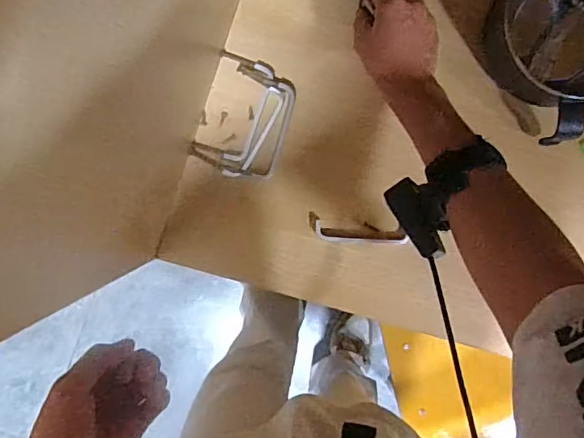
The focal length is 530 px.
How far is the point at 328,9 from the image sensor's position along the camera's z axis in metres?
0.539

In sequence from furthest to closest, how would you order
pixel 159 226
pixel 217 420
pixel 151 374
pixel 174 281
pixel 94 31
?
pixel 174 281
pixel 217 420
pixel 159 226
pixel 151 374
pixel 94 31

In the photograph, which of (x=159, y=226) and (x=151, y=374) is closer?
(x=151, y=374)

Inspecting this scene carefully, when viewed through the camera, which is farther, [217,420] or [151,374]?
[217,420]

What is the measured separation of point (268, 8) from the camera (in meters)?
0.545

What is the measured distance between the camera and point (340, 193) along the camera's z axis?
0.554 meters

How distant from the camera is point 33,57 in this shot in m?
0.240

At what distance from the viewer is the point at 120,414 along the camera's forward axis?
0.442 meters

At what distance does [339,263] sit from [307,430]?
0.160m

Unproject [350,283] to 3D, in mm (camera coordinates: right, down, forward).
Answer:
(63, 67, 554)

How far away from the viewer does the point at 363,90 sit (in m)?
0.541

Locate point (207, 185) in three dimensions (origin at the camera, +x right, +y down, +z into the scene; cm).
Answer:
(-8.1, -3.5, 55.1)

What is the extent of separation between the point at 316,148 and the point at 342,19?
0.138m

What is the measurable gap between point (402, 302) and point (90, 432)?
0.288 meters

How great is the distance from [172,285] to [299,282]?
781 mm

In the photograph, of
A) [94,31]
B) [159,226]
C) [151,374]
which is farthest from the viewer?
[159,226]

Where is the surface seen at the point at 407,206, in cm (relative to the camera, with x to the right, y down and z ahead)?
(10.1, -1.1, 45.1)

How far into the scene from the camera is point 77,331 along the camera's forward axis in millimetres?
1320

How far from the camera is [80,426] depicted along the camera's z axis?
0.425 metres

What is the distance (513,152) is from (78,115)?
41.1 centimetres

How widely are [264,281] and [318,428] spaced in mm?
150

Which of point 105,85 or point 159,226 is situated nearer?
point 105,85

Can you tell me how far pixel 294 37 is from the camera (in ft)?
1.794
